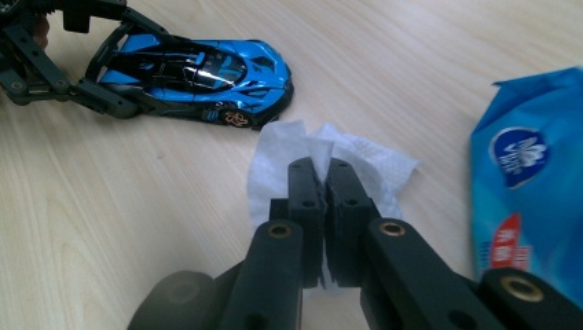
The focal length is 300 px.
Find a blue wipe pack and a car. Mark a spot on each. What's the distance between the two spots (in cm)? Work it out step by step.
Blue wipe pack: pixel (527, 135), depth ≈ 15.3 cm
Car: pixel (217, 81), depth ≈ 21.1 cm
Offset in the image plane ≈ 17.9 cm
Depth offset = 21.1 − 15.3 = 5.8 cm
Distance = √(offset in the image plane² + depth offset²) = √(17.9² + 5.8²) = 18.8 cm
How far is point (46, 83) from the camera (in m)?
0.20
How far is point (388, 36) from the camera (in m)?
0.25
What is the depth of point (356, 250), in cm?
7.8
